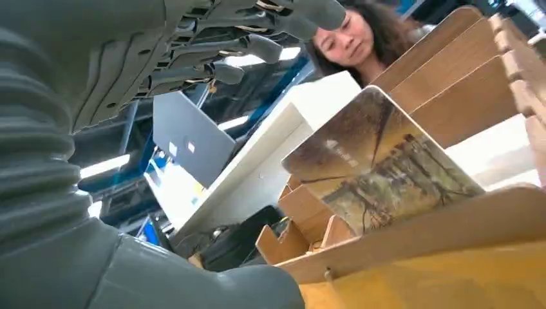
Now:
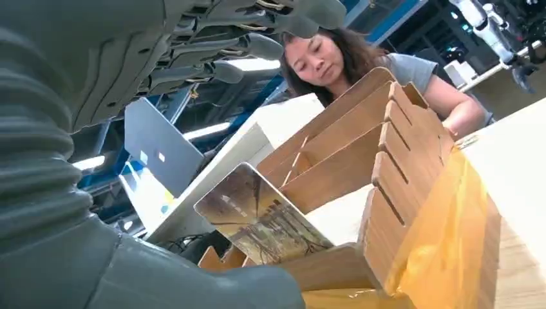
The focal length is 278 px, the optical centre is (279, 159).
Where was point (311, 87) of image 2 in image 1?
[340, 67]
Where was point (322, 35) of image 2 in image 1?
[350, 11]
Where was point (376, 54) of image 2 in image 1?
[410, 27]
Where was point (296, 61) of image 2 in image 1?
[324, 40]
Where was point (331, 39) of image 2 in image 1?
[360, 14]
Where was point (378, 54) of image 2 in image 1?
[413, 27]
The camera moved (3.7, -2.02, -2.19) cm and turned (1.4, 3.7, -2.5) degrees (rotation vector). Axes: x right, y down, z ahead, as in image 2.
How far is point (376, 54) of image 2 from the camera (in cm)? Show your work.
Same point in image 1: (410, 27)
Lens distortion: small
Without the rotation = (410, 27) rotated by (-1.4, -3.7, 2.5) degrees = (393, 44)
Disparity in x = 393 - 376 = 17 px
Pixels from centre = 393 - 279 = 114 px
Depth = (focal length * move right - pixels from centre * move ahead) / disparity = (278 * 3.7 - 114 * (-2.19)) / 17 = (1028.6 - (-249.66)) / 17 = 1278.26 / 17 = 75.2 cm
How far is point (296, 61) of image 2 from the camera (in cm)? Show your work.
Same point in image 1: (324, 40)
Lens distortion: small
Without the rotation = (324, 40) rotated by (-1.4, -3.7, 2.5) degrees = (310, 51)
Disparity in x = 310 - 296 = 14 px
Pixels from centre = 310 - 279 = 31 px
Depth = (focal length * move right - pixels from centre * move ahead) / disparity = (278 * 3.7 - 31 * (-2.19)) / 14 = (1028.6 - (-67.89)) / 14 = 1096.49 / 14 = 78.3 cm
